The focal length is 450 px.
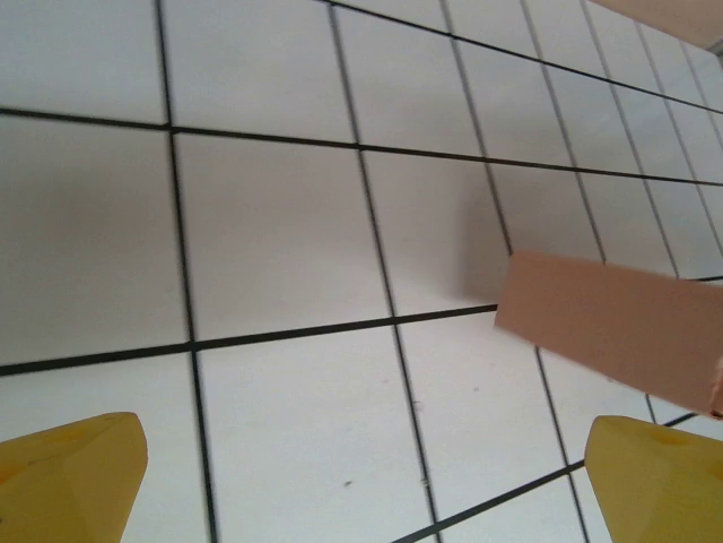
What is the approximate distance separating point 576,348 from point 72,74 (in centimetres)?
25.2

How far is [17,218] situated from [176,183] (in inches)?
2.37

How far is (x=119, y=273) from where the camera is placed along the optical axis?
177 millimetres

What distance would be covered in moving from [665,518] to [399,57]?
0.937 feet

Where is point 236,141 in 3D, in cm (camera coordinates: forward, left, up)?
(21.8, 6.0, 6.4)

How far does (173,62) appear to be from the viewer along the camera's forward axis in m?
0.21

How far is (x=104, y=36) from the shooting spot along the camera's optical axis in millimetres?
201

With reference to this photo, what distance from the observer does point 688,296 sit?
16.4 centimetres

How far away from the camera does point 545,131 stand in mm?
348

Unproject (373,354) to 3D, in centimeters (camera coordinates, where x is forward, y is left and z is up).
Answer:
(22.1, -0.7, -4.0)

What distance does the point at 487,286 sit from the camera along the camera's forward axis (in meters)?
0.27

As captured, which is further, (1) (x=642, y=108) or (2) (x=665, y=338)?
(1) (x=642, y=108)

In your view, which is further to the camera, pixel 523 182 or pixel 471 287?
pixel 523 182

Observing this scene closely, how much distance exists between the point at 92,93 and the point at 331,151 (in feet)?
0.37

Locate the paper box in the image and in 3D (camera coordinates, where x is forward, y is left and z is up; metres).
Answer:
(616, 328), at (0.186, -0.108, -0.023)

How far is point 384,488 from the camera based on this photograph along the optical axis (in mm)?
204

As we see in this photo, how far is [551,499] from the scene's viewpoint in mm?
249

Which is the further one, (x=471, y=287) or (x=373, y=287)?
(x=471, y=287)
